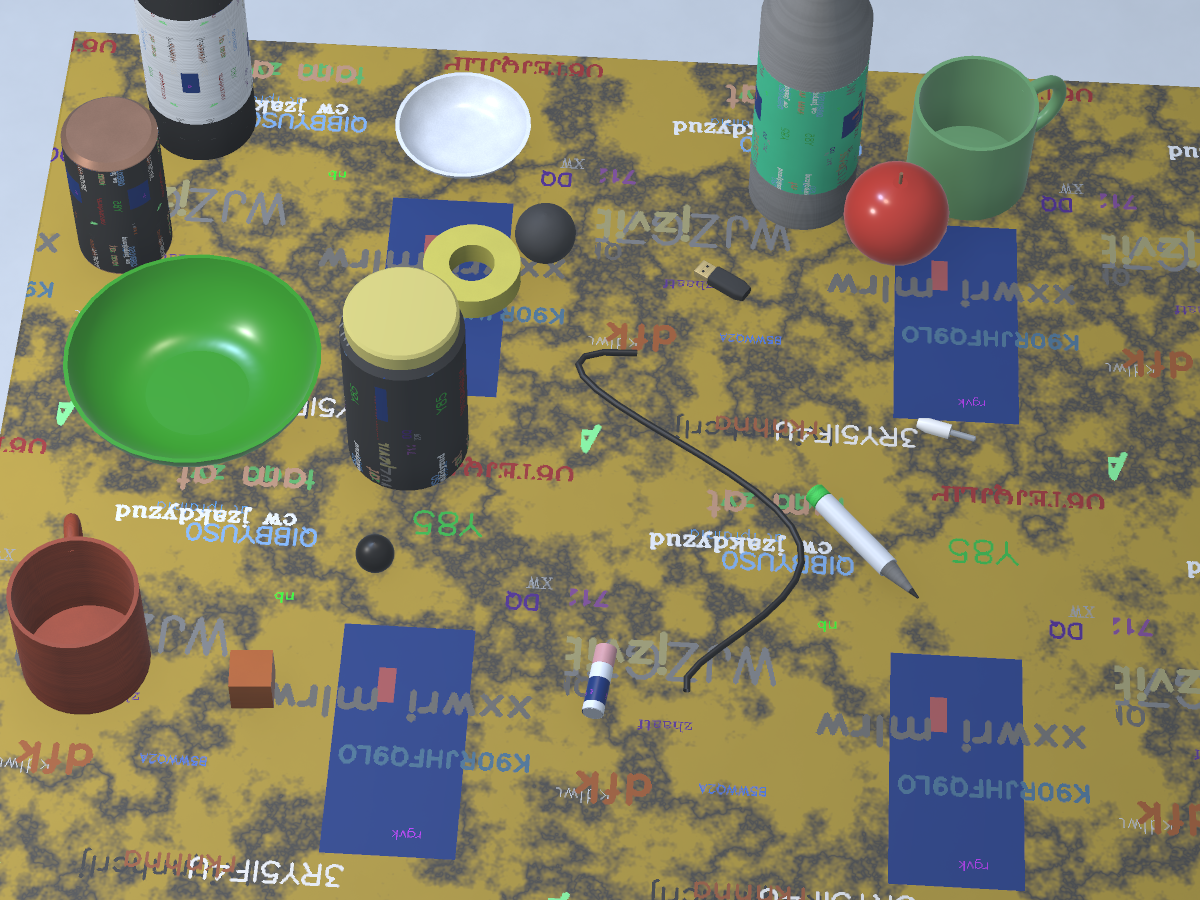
Input: Find the distance between the battery at (599, 681) and the camera. I need it in feet. Roughly is fine. Don't use digits.
Output: eight feet
Input: Give me the direct distance from the spot at pixel (38, 432) to the cube at (251, 679). I need it in feet. Roughly is fine. Don't use digits.
Output: one foot
Input: does the bowl at (463, 125) sit further than 17 feet away from the lens
Output: nope
